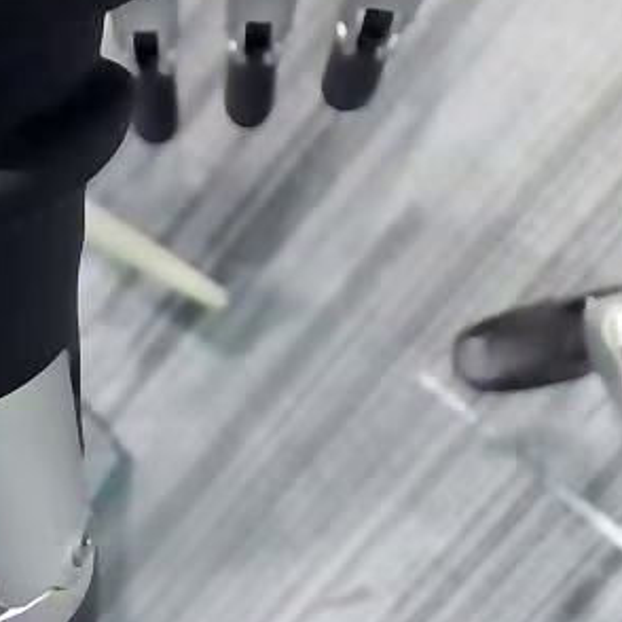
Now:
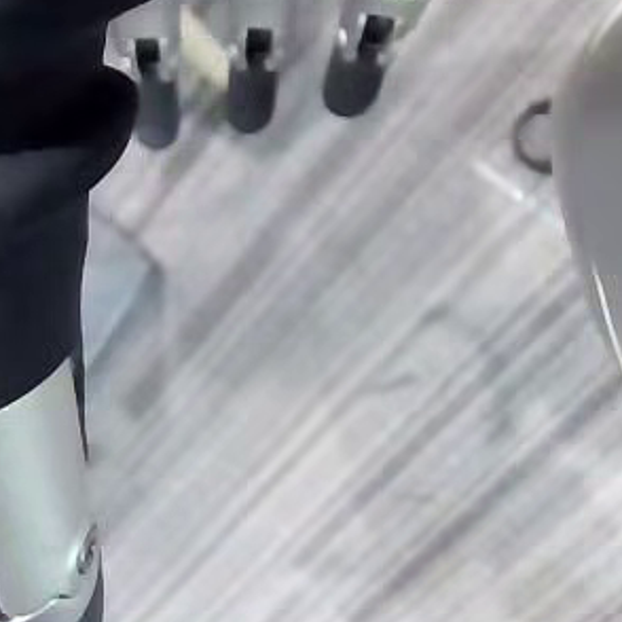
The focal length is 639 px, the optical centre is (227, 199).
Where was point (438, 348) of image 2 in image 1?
[392, 561]
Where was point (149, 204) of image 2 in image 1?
[123, 394]
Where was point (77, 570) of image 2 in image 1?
on the gripper
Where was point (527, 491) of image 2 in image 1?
out of view
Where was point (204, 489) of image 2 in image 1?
out of view
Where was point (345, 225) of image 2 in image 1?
[303, 427]
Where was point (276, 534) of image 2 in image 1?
out of view
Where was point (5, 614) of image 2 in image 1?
on the gripper
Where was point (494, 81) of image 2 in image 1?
[434, 296]
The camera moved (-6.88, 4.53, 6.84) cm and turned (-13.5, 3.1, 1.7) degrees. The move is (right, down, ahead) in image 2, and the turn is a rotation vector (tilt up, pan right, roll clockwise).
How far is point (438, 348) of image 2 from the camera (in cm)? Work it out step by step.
Same point in image 1: (392, 561)
Lens distortion: small
Corrected for the turn = (392, 561) rotated by (13.5, -3.1, -1.7) degrees = (349, 376)
Parallax in x = 349 - 438 = -89 px
Pixels from centre = 349 - 227 = 122 px
Depth = (focal length · move right - pixels from centre · move ahead) / parallax = (639 · (-6.88) - 122 · 6.84) / (-89) = (-4396.32 - 834.48) / (-89) = -5230.8 / (-89) = 58.8 cm
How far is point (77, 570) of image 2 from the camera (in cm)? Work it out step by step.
Same point in image 1: it moves with the camera, so can't triangulate
Depth ≈ 8.2 cm
